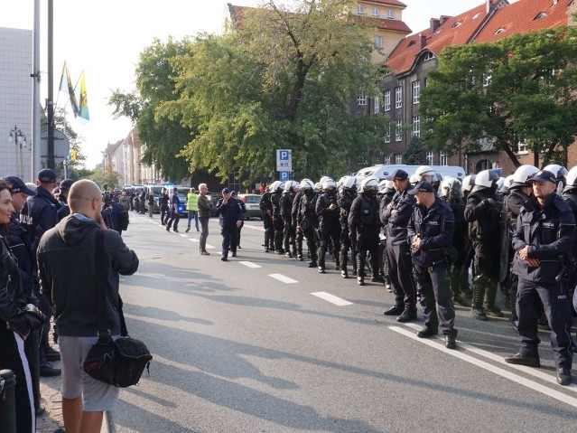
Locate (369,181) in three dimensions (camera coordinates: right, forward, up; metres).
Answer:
(1.54, 11.16, 0.67)

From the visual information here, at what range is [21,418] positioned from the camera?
3420 mm

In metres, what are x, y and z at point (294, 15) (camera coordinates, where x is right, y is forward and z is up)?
(0.30, 28.58, 9.74)

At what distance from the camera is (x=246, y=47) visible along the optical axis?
3032cm

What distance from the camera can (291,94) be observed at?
32159 millimetres

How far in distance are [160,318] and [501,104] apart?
3029cm

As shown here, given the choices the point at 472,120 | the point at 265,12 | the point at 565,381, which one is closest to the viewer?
the point at 565,381

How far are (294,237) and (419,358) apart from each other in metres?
8.66

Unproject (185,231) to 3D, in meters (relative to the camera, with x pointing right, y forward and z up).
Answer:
(-4.13, 23.55, -0.62)

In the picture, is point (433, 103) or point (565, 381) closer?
point (565, 381)

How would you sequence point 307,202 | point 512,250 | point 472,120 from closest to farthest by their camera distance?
1. point 512,250
2. point 307,202
3. point 472,120

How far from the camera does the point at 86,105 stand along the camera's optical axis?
16008 mm

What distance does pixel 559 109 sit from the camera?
29968mm

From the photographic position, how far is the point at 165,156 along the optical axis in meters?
47.6

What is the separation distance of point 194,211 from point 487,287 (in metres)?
15.8

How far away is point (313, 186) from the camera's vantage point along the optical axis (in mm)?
14515

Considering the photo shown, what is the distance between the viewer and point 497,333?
23.9 feet

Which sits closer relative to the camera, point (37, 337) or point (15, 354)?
point (15, 354)

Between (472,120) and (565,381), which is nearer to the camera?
(565,381)

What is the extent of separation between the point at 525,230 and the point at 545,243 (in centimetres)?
27

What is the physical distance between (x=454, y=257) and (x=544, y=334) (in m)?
1.68

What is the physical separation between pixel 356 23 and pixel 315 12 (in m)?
2.95

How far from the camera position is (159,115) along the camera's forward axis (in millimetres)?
37949
